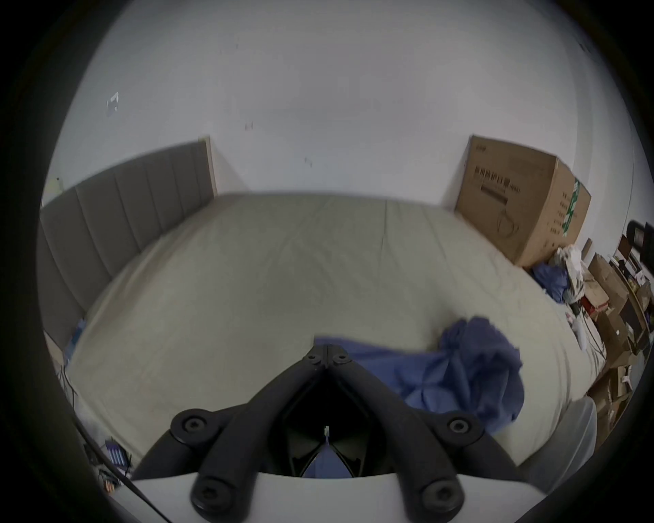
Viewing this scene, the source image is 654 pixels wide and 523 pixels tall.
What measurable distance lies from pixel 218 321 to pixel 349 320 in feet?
0.804

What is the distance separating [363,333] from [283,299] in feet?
0.539

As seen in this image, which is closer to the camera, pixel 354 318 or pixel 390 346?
pixel 390 346

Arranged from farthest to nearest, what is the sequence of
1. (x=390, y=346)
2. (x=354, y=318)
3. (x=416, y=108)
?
(x=416, y=108), (x=354, y=318), (x=390, y=346)

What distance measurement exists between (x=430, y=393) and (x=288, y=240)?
1.610 feet

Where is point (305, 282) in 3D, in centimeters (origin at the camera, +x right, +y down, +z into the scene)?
(-4.8, 4.5, 41.1)

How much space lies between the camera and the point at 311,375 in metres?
0.078

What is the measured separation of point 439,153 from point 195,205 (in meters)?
1.386

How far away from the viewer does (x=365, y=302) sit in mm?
373

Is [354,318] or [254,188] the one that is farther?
[254,188]

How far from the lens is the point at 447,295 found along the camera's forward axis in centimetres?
39.6

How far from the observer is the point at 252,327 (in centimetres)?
31.3

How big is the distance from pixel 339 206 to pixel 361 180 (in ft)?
1.180

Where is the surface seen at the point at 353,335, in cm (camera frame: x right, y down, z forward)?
(4.4, 12.7, 31.4)

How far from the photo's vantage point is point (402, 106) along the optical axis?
2.422 feet

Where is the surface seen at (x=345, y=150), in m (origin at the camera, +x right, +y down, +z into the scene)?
(0.095, -0.589, 0.908)

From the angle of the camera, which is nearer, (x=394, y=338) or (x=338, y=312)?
(x=394, y=338)

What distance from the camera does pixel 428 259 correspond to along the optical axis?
0.507 meters

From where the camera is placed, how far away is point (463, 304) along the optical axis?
37.2 centimetres

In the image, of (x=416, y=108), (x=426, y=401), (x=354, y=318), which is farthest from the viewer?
(x=416, y=108)

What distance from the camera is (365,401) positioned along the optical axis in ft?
0.198

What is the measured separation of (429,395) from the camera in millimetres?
203

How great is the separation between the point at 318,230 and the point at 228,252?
27.9 cm
